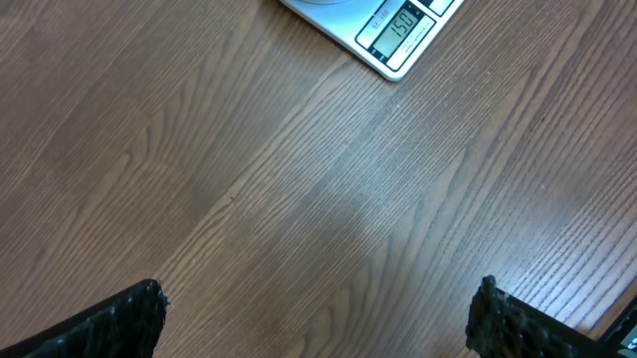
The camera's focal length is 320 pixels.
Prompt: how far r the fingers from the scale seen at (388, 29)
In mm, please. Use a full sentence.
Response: The scale seen at (388, 29) is located 308 mm from the end effector's fingertips.

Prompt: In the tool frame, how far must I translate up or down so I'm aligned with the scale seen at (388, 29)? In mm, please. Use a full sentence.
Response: The TCP, moving up or down in gripper coordinates to center on the scale seen at (388, 29), needs to go 66 mm up.

